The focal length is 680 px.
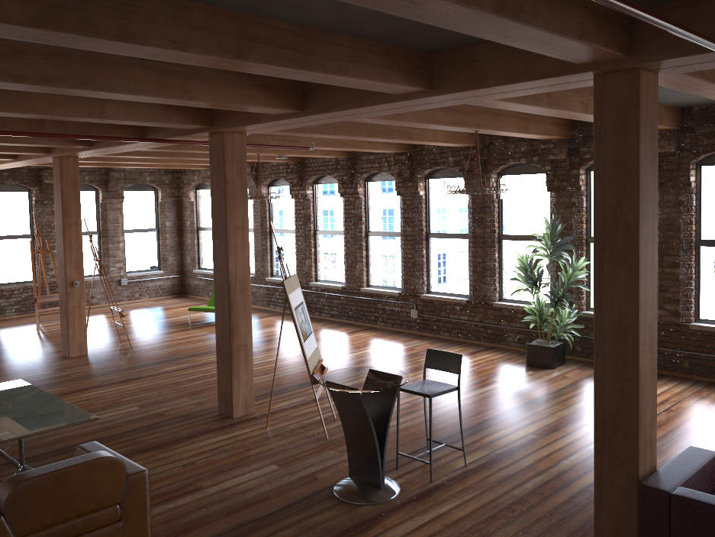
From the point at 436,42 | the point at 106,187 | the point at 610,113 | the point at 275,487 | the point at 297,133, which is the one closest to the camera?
the point at 610,113

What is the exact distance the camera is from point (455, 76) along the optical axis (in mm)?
4763

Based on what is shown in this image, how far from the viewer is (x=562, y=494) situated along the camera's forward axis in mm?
5352

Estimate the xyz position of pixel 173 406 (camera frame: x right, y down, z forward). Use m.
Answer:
(-2.12, 1.59, 7.89)

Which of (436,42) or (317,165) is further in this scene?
(317,165)

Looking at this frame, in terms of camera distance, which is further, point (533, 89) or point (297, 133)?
point (297, 133)

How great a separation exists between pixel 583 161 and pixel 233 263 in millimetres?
5084

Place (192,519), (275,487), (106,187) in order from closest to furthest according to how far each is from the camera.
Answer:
(192,519)
(275,487)
(106,187)

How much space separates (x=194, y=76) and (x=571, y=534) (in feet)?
14.2

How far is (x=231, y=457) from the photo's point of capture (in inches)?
248

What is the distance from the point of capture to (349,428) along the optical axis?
5486mm

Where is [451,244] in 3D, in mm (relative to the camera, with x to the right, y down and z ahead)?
(1569, -410, 11275)

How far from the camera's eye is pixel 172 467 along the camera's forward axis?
609 centimetres

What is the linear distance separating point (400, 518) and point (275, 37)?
3461 millimetres

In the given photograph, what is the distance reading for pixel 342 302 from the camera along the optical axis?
1307cm

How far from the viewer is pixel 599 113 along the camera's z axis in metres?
4.16

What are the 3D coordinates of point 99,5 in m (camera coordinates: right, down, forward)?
(-1.22, -1.24, 3.16)

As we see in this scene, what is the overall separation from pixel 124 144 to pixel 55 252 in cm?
766

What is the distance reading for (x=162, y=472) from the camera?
6.00 m

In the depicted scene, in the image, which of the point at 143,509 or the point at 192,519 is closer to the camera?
the point at 143,509

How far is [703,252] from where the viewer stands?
27.8 ft

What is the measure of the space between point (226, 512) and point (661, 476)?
3.08 m

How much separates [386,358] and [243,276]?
3337 mm
